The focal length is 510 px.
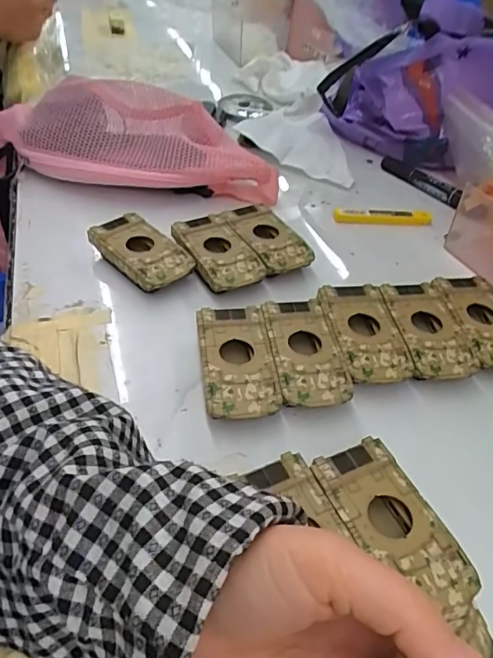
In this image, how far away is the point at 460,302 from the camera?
41.4 cm

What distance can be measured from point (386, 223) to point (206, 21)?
0.75 m

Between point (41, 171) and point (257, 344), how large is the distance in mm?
335

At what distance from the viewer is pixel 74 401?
26.2 cm

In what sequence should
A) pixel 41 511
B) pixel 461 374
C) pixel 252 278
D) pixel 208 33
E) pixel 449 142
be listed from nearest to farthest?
pixel 41 511
pixel 461 374
pixel 252 278
pixel 449 142
pixel 208 33

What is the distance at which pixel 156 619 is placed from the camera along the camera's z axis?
15.6cm

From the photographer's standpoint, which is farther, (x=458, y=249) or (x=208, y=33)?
(x=208, y=33)

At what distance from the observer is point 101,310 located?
412 mm

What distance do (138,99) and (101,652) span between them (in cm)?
52.3

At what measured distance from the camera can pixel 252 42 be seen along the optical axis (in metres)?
0.86

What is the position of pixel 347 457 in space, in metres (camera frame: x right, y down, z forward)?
(0.059, 0.075, 0.300)

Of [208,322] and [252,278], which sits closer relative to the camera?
[208,322]

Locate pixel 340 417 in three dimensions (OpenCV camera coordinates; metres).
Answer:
(0.063, 0.060, 0.345)

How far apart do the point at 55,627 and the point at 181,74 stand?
0.81 meters

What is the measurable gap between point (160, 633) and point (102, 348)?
0.26 meters

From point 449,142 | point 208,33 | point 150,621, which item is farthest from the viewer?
point 208,33

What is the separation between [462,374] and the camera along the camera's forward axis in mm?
366

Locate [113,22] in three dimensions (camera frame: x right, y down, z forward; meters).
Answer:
(-0.246, -0.568, 0.943)

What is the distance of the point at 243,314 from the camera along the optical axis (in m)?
0.38

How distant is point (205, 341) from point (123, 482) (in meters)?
0.18

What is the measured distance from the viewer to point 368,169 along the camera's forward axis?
630 millimetres

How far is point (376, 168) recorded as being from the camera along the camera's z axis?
643mm
